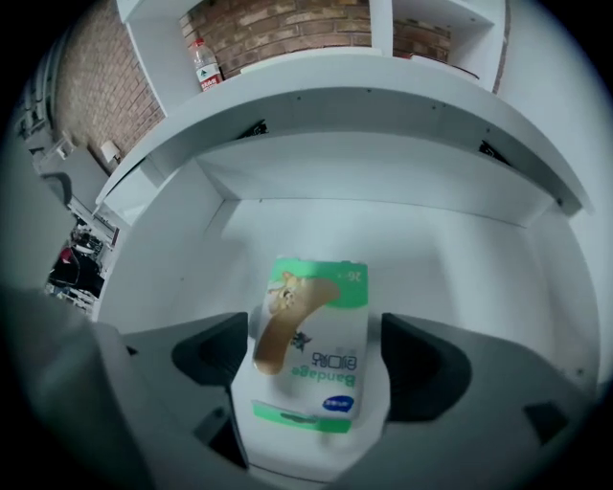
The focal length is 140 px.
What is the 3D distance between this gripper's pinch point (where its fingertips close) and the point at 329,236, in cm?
7.5

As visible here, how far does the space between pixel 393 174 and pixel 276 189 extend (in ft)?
0.435

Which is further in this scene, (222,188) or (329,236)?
(222,188)

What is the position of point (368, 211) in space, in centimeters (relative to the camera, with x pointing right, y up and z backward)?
(6.5, 3.6, -15.4)

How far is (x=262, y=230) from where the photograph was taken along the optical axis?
15.8 cm

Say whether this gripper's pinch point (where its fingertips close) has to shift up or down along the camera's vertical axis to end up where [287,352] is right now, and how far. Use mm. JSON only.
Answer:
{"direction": "down", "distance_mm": 19}

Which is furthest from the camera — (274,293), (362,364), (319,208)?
(319,208)

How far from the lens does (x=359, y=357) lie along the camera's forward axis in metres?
0.070

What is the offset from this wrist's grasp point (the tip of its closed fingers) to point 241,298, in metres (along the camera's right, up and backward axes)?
(-0.056, 0.003, -0.014)

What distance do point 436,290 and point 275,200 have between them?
0.204 metres

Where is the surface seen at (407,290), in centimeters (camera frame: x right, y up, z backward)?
(8.3, -4.0, -10.7)

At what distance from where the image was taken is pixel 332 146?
4.44 inches

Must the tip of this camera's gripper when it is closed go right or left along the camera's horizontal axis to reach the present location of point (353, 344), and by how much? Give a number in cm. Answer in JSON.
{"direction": "right", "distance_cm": 3.3}

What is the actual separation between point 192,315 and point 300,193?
0.596 feet

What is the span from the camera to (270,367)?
0.215 ft

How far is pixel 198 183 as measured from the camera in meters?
0.149

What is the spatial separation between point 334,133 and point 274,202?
0.110 m

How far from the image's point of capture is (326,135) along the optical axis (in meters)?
0.104

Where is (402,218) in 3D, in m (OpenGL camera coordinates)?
(0.103, 0.028, -0.144)

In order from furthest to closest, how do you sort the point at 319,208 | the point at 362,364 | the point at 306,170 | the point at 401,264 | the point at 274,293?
the point at 319,208 > the point at 306,170 > the point at 401,264 > the point at 274,293 > the point at 362,364

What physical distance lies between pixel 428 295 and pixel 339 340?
9.0 centimetres

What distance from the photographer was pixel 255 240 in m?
0.152

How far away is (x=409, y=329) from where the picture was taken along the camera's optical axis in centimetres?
5.5

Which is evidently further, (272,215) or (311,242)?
(272,215)

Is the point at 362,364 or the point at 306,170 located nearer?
the point at 362,364

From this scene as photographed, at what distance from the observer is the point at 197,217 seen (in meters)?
0.158

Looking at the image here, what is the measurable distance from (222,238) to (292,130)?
0.142 m
